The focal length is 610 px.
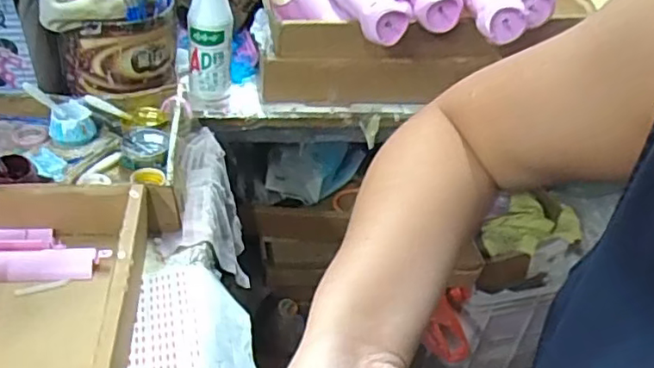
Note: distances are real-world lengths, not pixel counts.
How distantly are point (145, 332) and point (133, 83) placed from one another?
0.307 meters

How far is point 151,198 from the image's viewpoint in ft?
1.676

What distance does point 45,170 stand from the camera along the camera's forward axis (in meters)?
0.552

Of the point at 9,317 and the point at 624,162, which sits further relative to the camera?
the point at 9,317

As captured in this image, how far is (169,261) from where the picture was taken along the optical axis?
501mm

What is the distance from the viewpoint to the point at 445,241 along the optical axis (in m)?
0.351

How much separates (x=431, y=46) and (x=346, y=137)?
0.142m

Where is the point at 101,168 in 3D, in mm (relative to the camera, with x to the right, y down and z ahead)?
(-220, -15, 579)

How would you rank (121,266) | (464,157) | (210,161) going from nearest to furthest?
1. (464,157)
2. (121,266)
3. (210,161)

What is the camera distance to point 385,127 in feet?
2.459

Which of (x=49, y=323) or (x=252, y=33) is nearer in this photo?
(x=49, y=323)

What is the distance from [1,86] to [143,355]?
0.360 m

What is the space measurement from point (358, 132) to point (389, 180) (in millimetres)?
386

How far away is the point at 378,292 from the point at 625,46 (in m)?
0.153

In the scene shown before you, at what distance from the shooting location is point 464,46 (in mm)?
741

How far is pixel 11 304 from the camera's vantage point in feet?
1.434

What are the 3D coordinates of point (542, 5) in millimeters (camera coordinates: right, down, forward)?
(230, -191, 701)

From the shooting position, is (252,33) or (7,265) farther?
(252,33)

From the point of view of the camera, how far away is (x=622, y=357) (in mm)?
233

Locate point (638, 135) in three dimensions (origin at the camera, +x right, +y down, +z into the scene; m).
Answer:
(0.138, -0.021, 0.290)

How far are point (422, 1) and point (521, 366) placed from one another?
86.3cm

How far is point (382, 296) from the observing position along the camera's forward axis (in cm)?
31.1

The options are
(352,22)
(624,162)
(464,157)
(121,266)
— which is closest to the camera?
(624,162)
